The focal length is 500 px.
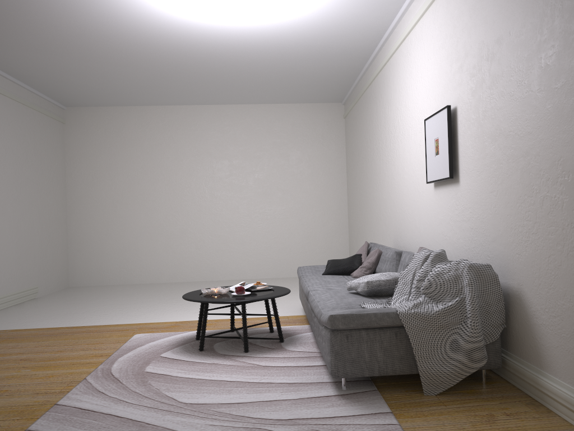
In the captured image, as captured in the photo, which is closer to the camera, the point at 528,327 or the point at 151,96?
the point at 528,327

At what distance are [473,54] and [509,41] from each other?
0.52 metres

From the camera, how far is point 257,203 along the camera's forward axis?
9.15 m

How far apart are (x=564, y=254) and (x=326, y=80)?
5782 mm

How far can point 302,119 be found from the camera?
9226 millimetres

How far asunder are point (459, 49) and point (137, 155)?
6707 millimetres

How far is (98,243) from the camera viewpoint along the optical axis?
8921mm

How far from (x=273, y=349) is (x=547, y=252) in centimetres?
228

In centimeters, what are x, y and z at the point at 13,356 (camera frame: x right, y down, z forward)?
(-245, 118, 416)

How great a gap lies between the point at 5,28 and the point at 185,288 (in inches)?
176

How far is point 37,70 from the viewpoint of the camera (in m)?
6.75

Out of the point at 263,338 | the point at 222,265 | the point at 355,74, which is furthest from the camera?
the point at 222,265

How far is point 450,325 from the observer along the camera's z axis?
298 cm

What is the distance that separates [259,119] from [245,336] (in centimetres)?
586

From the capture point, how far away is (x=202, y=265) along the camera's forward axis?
906 cm

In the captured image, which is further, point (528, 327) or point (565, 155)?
point (528, 327)

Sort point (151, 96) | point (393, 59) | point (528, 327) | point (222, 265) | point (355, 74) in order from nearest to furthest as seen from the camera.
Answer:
point (528, 327) → point (393, 59) → point (355, 74) → point (151, 96) → point (222, 265)

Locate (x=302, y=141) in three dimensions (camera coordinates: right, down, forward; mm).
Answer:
(-83, -1390, 9224)

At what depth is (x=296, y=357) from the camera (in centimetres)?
381

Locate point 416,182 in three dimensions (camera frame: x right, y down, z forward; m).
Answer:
(1.10, -0.34, 4.97)

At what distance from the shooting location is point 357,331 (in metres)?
3.00

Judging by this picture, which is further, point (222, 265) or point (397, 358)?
point (222, 265)

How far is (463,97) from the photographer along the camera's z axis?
3.74 m
